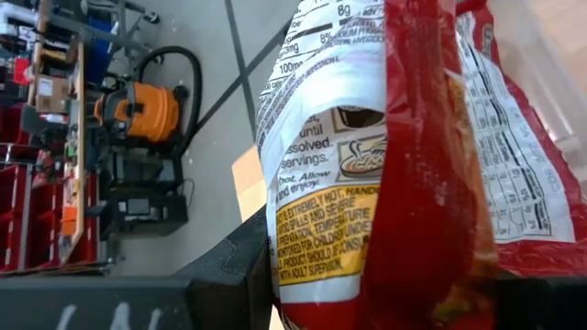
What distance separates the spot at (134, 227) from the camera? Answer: Roughly 2.16 meters
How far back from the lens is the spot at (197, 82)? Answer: Roughly 2.30 meters
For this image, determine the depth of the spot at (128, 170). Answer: Roughly 2.25 meters
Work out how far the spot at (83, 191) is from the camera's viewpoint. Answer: Roughly 2.07 meters
